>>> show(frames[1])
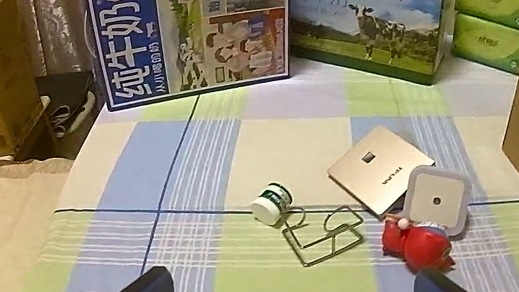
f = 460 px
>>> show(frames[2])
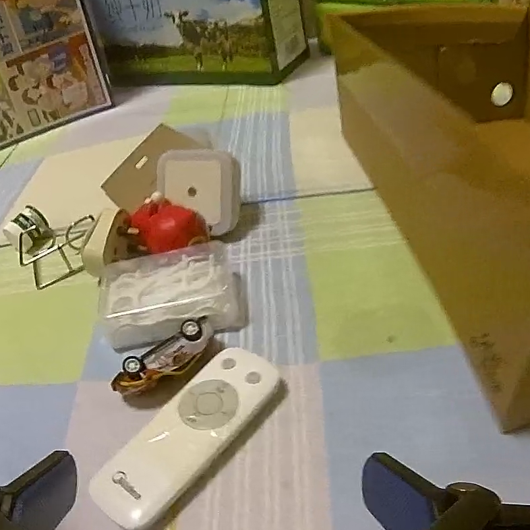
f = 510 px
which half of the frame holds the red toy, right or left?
left
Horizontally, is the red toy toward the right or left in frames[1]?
right
